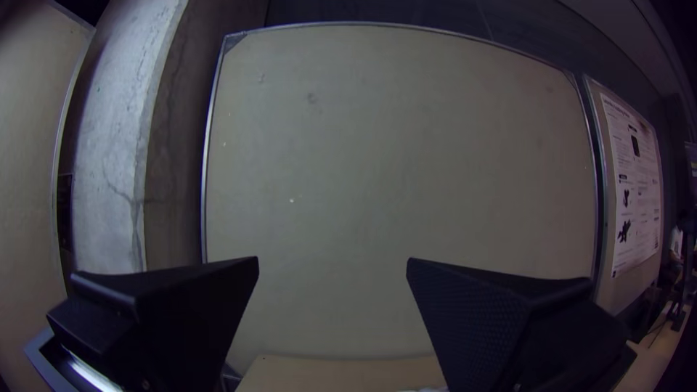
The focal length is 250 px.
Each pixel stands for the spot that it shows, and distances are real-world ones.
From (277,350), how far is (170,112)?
759mm

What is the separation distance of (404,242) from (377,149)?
0.261 metres

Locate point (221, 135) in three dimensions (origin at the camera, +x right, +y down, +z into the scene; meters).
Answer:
(-0.334, -0.191, 0.685)

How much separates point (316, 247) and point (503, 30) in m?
2.449

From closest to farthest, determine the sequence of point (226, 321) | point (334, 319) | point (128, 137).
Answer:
point (226, 321) → point (128, 137) → point (334, 319)

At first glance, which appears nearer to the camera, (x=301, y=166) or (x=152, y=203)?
(x=152, y=203)

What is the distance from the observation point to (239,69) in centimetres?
69.0

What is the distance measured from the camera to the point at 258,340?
2.165 feet

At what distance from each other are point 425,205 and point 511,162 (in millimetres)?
337

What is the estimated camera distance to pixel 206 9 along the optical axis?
0.590 m

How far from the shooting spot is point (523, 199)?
63.2 centimetres

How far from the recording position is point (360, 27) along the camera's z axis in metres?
0.678

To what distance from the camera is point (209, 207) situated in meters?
0.679

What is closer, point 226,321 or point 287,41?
point 226,321

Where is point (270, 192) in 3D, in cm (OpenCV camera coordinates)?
(-16.9, -1.7, 67.2)

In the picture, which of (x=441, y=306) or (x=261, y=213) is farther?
(x=261, y=213)

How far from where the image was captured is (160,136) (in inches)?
20.64

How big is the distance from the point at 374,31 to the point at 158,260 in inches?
36.35

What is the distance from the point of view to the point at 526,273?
0.619 m

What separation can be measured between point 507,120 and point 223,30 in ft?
3.473

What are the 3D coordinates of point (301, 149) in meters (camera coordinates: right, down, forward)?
(-0.084, -0.135, 0.673)

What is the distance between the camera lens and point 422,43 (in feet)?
2.190

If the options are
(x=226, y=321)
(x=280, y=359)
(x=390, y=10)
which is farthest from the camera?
(x=390, y=10)
